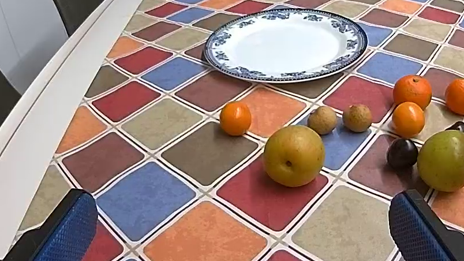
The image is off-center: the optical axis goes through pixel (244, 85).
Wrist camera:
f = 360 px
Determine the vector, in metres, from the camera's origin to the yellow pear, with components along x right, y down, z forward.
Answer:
[0.037, 0.047, 0.255]
